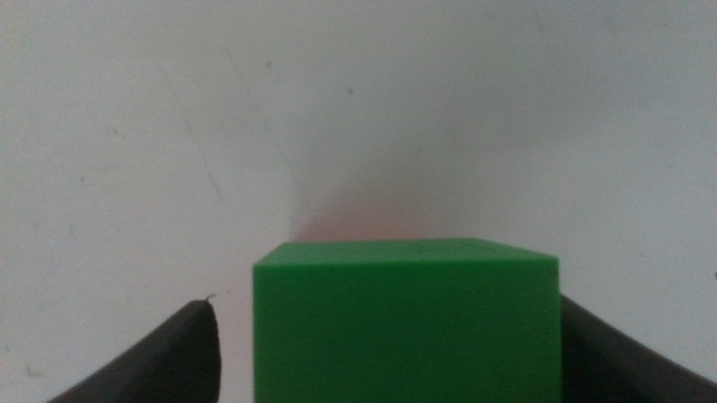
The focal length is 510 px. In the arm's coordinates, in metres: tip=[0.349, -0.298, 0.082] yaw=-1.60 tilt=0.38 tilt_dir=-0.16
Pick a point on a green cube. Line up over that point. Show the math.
Green cube: at (406, 319)
Going straight down, the gripper lands at: (380, 325)
Error right in the picture ≈ 0.003 m
Error up in the picture ≈ 0.008 m
Picture right, in the arm's axes = (cos(yaw), sin(yaw)) = (cos(-1.60), sin(-1.60)) = (-0.029, -1.000)
Picture up, in the arm's axes = (-sin(yaw), cos(yaw)) = (1.000, -0.029)
Move = error right · picture right + error up · picture up = 0.003 · (-0.029, -1.000) + 0.008 · (1.000, -0.029) = (0.008, -0.003) m
New position = tip + move = (0.349, -0.298) + (0.008, -0.003) = (0.357, -0.301) m
Length of the move = √(0.008² + (-0.003)²) = 0.009 m
Lined up to begin with (within 0.02 m)? 0.009 < 0.02, so yes
